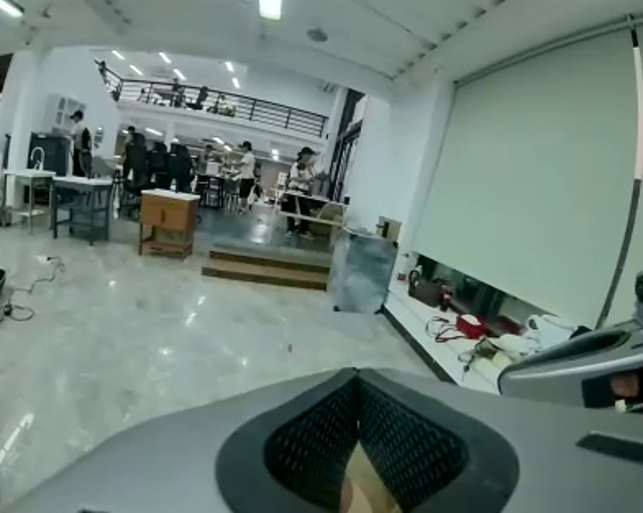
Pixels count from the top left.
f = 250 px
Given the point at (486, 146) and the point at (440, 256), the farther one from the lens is the point at (440, 256).
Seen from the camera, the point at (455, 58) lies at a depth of 162 cm.
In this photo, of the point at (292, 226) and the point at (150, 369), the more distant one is the point at (292, 226).
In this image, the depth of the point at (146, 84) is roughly 424 cm.
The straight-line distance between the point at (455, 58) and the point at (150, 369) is 318 cm.
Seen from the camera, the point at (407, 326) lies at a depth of 204 cm.
